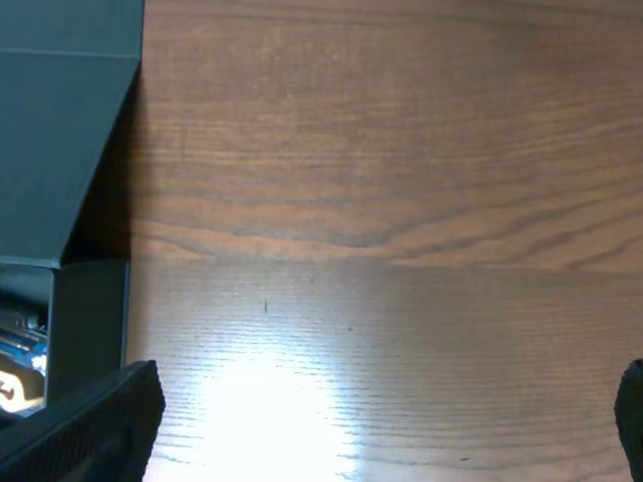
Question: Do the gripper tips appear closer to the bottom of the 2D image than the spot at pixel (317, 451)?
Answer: No.

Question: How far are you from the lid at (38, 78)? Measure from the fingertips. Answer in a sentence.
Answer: Measured from the fingertips, the lid at (38, 78) is 15.9 in away.

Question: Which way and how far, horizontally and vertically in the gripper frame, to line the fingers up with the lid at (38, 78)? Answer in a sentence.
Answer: To center the lid at (38, 78) on the tool axis, the gripper moves 10.5 in left and 1.8 in up.

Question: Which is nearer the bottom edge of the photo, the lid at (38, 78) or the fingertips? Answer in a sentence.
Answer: The fingertips are closer to the bottom edge than the lid at (38, 78).

